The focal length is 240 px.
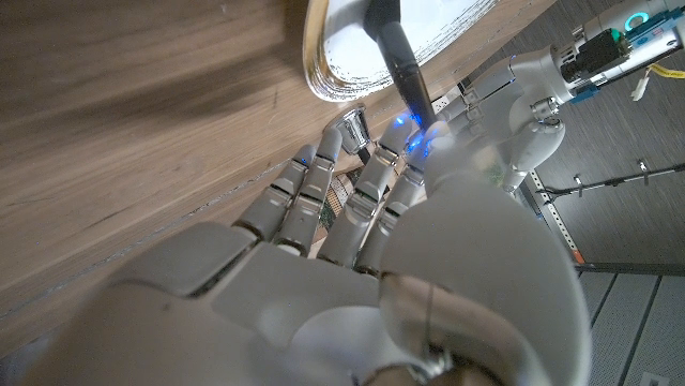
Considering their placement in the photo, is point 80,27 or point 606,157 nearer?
point 80,27

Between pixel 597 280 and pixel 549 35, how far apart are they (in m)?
1.643

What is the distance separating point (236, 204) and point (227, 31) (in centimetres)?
36.2

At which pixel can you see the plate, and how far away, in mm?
(429,26), 241 mm

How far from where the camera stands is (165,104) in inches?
5.27

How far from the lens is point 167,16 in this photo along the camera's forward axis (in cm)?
9.5

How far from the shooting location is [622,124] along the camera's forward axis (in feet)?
4.528

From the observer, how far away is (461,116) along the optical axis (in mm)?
348

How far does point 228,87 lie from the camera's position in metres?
0.153

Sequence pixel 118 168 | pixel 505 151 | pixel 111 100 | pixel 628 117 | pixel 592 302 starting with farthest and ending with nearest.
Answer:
1. pixel 592 302
2. pixel 628 117
3. pixel 505 151
4. pixel 118 168
5. pixel 111 100

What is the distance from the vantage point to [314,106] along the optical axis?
0.258 metres

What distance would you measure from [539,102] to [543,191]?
2077 millimetres

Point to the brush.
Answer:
(398,53)

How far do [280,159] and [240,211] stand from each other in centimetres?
22.9

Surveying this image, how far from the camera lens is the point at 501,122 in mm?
322

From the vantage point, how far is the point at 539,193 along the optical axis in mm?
1909

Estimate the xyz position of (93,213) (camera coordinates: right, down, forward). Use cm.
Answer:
(-20.0, 0.9, 18.8)

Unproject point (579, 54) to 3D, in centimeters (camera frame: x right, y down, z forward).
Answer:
(21.5, -12.6, 22.0)

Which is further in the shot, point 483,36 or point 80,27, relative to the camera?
point 483,36
